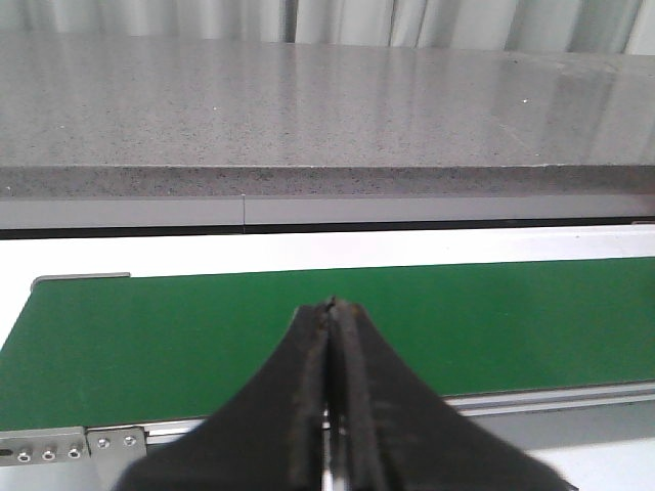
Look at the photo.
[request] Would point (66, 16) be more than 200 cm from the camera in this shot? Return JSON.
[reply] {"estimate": false}
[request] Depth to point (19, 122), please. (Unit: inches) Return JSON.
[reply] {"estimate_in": 25.0}
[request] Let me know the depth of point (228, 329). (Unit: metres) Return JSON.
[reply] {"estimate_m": 0.391}
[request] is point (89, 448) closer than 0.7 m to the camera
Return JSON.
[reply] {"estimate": true}
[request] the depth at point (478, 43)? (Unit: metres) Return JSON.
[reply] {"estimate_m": 1.203}
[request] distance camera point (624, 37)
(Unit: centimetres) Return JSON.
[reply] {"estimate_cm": 122.0}
